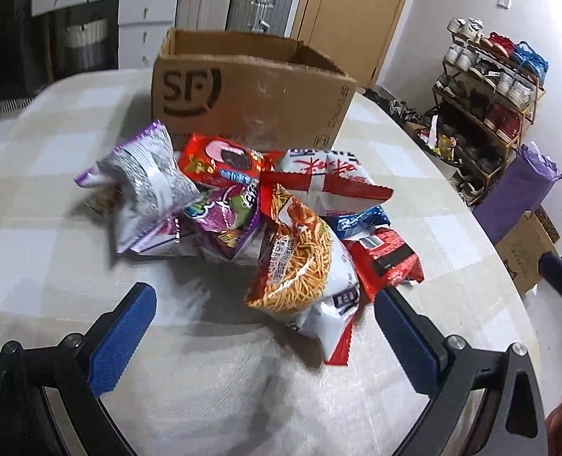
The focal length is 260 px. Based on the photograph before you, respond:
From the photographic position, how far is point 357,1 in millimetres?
1966

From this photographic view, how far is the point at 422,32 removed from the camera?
2092mm

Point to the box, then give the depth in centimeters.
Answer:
(247, 91), 25.0 centimeters

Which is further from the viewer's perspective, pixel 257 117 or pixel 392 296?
pixel 257 117

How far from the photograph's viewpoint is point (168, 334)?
0.544 ft

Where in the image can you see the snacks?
(254,215)

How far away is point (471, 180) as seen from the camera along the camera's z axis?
1.62 meters

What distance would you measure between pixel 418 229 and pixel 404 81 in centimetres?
324.7

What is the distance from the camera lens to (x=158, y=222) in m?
0.18

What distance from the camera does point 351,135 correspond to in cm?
42.5

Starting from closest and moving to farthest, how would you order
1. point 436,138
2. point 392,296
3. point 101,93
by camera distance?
point 392,296
point 101,93
point 436,138

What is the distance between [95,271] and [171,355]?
0.10 metres

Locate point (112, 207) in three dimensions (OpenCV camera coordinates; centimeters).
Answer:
(-16.4, -1.7, 21.3)

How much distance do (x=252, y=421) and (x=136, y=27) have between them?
7.117ft

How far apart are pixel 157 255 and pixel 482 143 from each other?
2335 millimetres

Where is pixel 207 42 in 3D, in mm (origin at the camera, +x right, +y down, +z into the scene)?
(-123, -312, 344)

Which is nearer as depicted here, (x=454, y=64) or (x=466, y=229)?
(x=466, y=229)

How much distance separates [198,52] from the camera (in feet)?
1.15

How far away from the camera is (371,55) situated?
2.60 meters
